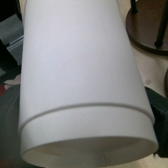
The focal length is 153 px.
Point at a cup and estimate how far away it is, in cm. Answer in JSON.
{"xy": [80, 70], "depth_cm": 5.8}
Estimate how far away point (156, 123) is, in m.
0.072
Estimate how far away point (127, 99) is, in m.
0.056
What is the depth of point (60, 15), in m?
0.071
